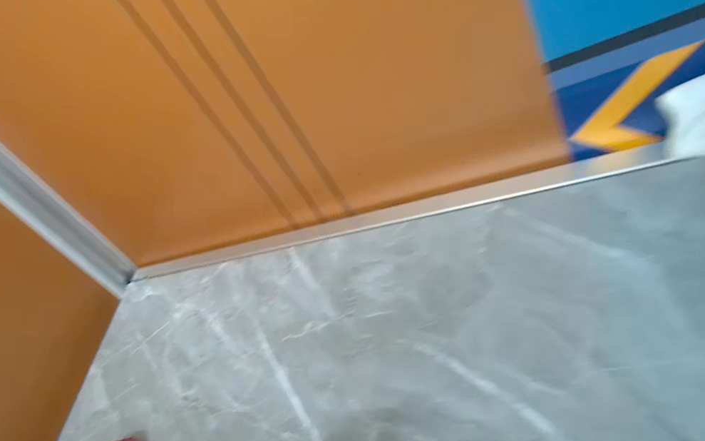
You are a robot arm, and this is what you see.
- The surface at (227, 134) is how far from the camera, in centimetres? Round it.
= 51
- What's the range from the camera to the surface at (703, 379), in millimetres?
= 326
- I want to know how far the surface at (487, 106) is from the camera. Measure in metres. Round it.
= 0.46
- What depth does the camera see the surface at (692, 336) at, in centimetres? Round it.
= 34
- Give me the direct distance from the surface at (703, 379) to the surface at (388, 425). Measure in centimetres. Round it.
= 18
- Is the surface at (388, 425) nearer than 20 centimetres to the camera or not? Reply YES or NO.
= NO.
